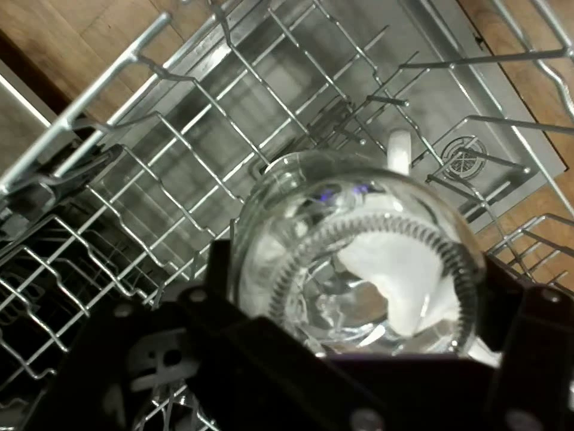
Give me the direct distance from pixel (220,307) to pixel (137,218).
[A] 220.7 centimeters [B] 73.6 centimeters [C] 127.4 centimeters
B
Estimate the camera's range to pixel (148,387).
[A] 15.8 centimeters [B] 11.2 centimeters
B
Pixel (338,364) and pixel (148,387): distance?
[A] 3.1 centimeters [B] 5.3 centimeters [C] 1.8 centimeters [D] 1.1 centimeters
B
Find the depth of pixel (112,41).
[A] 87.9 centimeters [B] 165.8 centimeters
A
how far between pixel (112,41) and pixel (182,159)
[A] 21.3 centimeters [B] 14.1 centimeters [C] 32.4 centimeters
C
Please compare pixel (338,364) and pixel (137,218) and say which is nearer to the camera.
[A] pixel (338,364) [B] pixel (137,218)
A
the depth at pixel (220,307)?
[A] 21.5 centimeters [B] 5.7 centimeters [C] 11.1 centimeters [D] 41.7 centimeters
C
